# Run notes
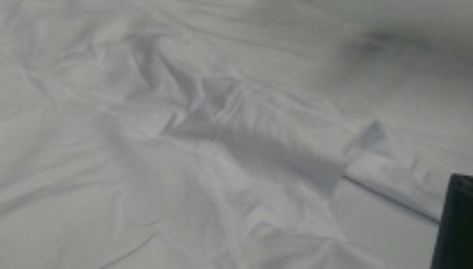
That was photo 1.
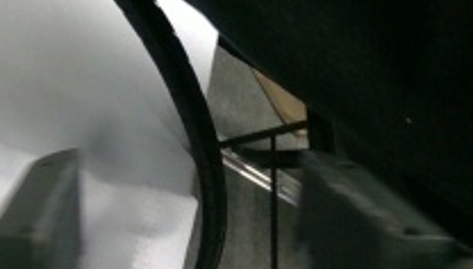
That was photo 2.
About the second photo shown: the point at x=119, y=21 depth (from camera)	20.8 cm
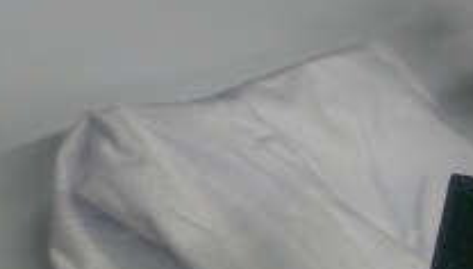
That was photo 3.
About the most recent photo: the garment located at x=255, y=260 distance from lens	13.6 cm
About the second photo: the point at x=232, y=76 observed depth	144.6 cm
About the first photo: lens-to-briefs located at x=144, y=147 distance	24.0 cm
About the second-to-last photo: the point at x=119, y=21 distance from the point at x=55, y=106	6.3 cm
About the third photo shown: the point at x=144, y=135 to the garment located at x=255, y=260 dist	4.6 cm
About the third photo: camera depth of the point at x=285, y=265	13.9 cm
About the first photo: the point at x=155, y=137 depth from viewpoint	24.8 cm
